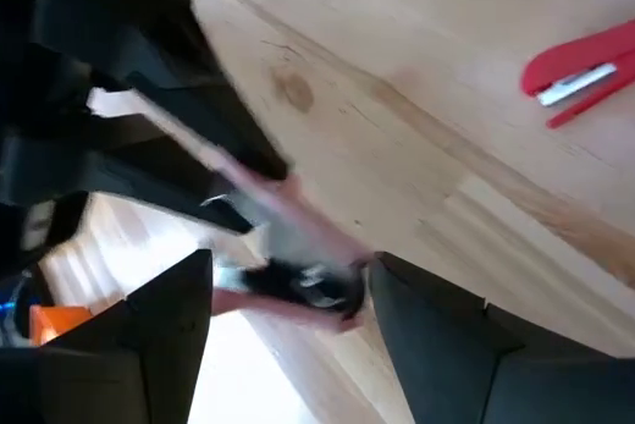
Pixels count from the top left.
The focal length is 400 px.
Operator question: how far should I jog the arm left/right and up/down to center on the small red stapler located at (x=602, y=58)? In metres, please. Right 0.104 meters and up 0.058 meters
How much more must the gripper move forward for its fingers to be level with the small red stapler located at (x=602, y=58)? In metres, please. 0.043 meters
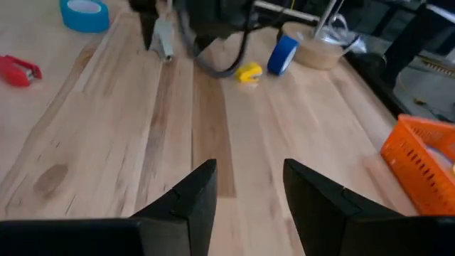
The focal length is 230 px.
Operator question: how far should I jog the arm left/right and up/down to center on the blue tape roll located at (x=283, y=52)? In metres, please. Right 0.068 meters and up 0.039 meters
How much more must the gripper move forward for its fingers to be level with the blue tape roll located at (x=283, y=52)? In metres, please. 0.283 meters
